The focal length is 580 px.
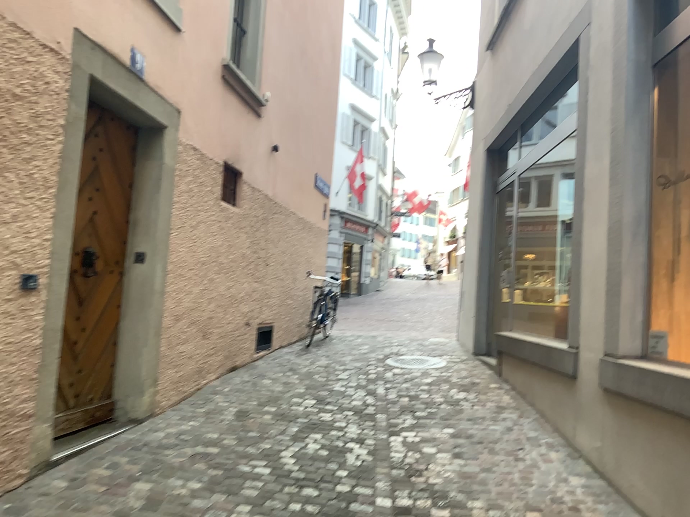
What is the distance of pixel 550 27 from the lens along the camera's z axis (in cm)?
469

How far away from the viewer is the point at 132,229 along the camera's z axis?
4117 millimetres

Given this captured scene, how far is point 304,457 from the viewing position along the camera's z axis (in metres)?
3.57

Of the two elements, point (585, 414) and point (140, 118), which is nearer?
point (585, 414)

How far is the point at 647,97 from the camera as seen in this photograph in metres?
3.42

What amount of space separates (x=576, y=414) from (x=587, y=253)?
1054mm

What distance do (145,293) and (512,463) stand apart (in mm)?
2725

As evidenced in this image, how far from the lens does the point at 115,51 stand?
11.5 ft

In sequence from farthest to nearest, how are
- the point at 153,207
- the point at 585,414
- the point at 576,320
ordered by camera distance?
the point at 153,207
the point at 576,320
the point at 585,414

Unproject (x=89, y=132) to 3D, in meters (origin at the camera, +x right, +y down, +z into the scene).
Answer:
(-1.59, -0.81, 3.66)

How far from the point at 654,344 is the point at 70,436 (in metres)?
3.53

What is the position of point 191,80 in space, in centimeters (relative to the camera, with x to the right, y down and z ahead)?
(-119, -143, 461)

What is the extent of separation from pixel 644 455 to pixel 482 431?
1.46m

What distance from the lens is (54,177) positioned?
298 centimetres

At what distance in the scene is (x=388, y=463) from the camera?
3576mm

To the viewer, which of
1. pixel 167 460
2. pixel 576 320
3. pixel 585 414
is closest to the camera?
pixel 167 460

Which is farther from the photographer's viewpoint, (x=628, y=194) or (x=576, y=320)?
(x=576, y=320)

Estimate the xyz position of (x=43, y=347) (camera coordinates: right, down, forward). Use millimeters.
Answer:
(-1505, 450, 2922)

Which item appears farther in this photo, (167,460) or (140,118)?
(140,118)

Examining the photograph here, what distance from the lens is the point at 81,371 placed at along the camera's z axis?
3.65 metres

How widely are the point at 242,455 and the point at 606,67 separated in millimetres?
3293

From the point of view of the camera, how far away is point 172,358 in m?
4.50

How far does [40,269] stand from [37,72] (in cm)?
97
